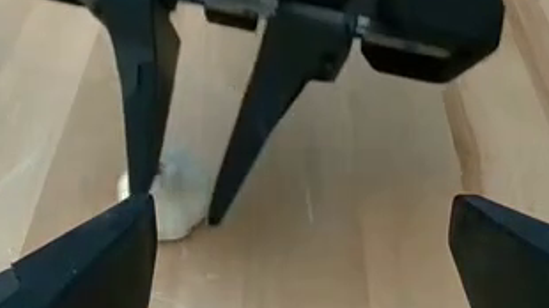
### Say how far the spot at pixel <335, 285> is from the white garlic-like bulb at <177, 206>. Answer in mm. Return JSON.
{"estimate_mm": 72}

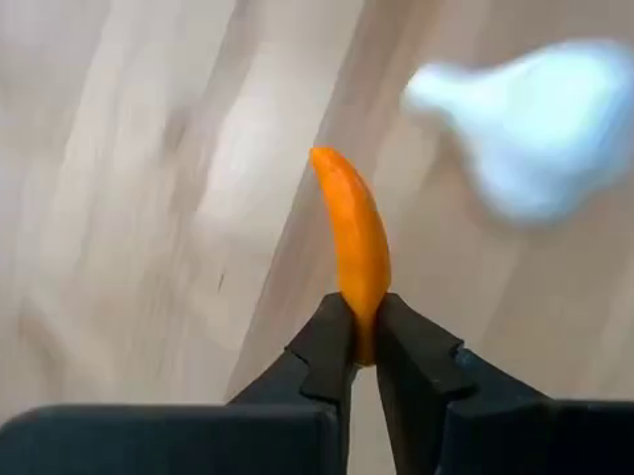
### Say how far the white garlic bulb at <536, 126> is from the spot at pixel <148, 305>. Answer in mm. Return JSON.
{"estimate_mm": 158}

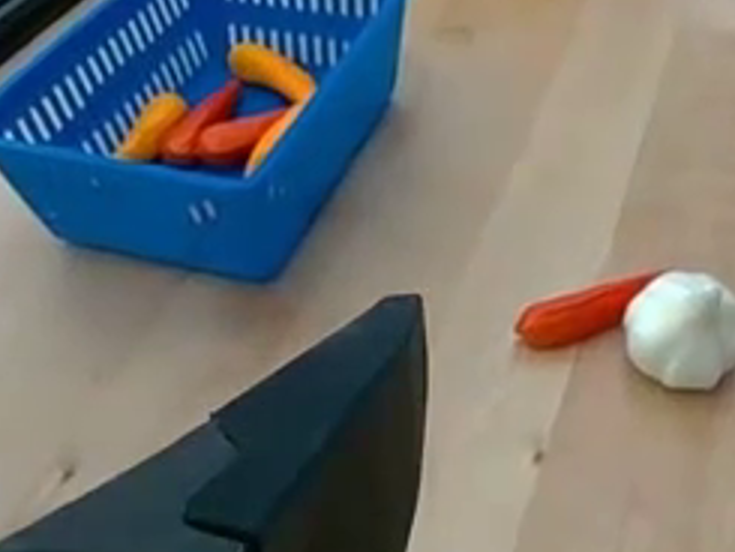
### Say how far the red pepper at <583, 310> is from the garlic bulb at <685, 334>. Answer in mm. Return JSON.
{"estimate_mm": 38}

